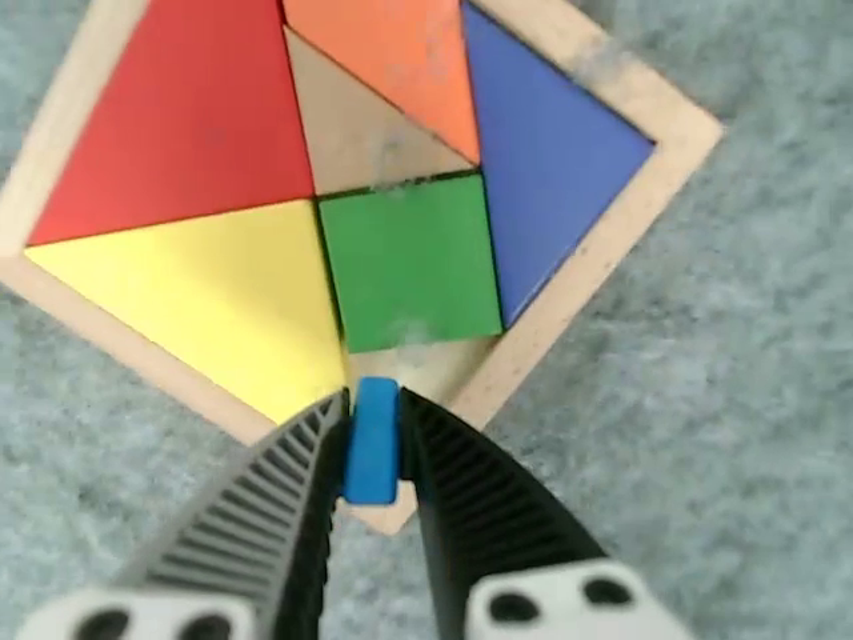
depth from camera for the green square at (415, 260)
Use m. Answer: 0.13 m, roughly.
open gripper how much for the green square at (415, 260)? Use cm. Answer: About 4 cm across.
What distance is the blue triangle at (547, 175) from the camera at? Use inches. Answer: I'd estimate 5 in.
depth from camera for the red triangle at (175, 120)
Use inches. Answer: Looks like 5 in.
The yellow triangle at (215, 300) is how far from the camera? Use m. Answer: Around 0.14 m.
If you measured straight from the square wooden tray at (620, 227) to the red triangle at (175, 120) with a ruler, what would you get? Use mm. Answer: 98 mm or so.
